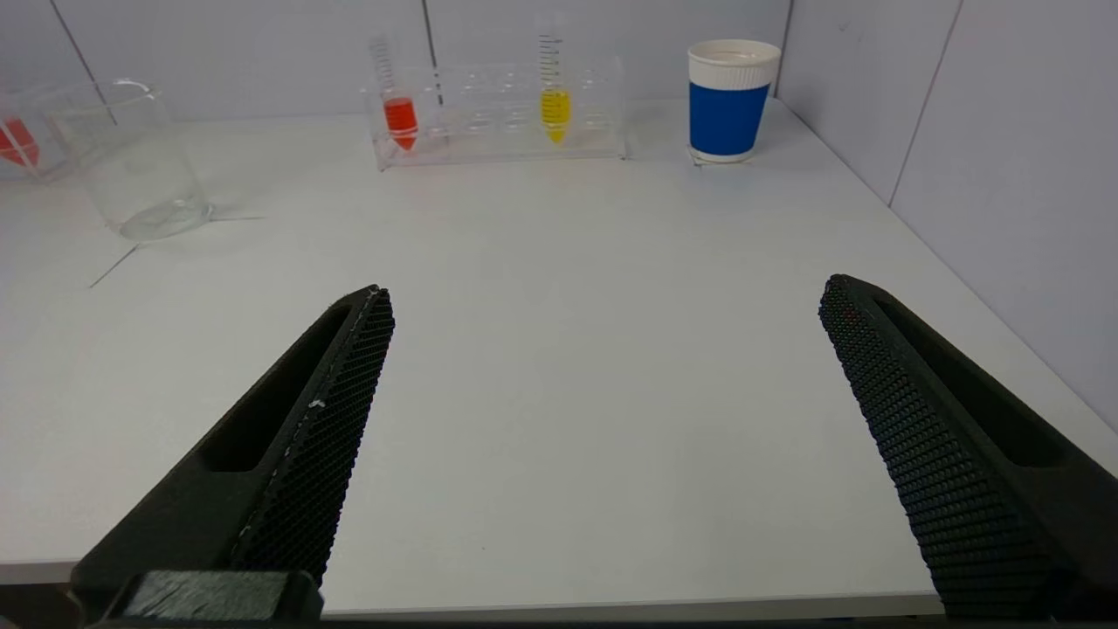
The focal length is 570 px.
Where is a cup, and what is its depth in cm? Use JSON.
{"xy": [731, 64], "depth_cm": 45.8}
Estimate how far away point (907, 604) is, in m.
0.208
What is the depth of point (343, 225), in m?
0.454
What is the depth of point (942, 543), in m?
0.083
